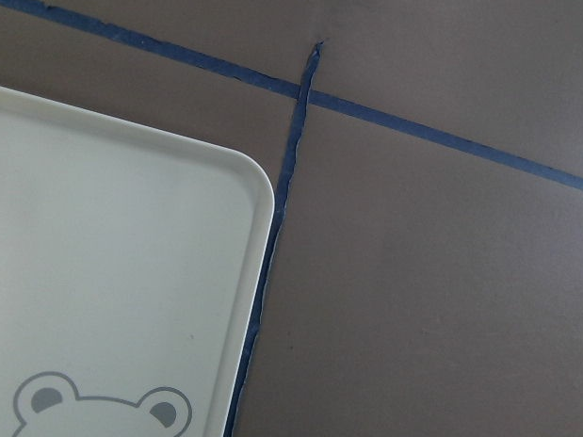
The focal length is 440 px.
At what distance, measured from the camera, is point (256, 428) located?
0.974ft

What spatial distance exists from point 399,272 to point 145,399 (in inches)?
7.66

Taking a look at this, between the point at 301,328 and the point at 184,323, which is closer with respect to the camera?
the point at 184,323

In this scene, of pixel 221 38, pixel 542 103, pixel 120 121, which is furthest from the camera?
pixel 542 103

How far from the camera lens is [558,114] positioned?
0.365m

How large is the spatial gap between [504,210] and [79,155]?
1.025ft

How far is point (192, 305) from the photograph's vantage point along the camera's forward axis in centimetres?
28.4

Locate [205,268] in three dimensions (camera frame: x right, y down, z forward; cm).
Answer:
(-5.6, 3.3, 28.6)

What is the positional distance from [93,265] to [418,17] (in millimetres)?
288

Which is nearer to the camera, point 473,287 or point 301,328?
point 301,328

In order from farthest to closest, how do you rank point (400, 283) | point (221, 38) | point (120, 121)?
point (400, 283) → point (221, 38) → point (120, 121)

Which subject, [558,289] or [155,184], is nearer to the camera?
[155,184]

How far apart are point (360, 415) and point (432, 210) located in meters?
0.161

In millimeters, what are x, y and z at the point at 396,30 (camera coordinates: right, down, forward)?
(78, -139, 325)

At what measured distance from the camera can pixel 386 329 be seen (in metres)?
0.323

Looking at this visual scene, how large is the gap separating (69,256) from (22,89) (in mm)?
103

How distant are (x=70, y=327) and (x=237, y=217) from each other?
4.79 inches

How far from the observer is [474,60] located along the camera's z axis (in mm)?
343

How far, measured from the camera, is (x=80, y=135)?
10.51 inches

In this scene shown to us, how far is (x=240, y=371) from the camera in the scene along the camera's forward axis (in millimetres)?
294

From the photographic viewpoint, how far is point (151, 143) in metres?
0.276

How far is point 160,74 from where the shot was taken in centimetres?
28.1

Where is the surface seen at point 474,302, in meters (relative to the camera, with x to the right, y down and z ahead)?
(0.144, 0.066, 0.343)
